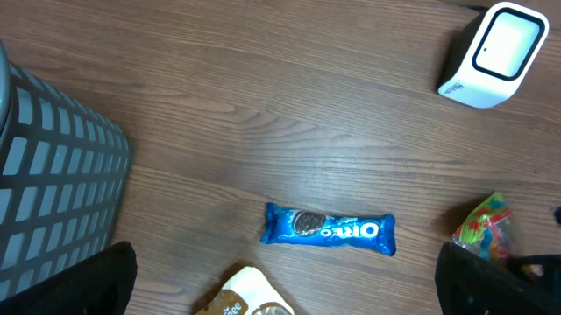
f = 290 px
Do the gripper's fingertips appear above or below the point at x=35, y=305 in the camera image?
above
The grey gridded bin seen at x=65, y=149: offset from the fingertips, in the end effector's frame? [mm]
left 183 millimetres / down 26 millimetres / forward 146 millimetres
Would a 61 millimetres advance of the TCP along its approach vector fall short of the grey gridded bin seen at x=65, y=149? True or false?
true
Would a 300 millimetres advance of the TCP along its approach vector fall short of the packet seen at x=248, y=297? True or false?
false
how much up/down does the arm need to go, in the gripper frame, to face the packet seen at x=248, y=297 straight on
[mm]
down 277 millimetres
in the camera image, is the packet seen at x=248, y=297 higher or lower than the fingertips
lower
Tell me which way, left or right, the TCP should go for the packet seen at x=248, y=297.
left
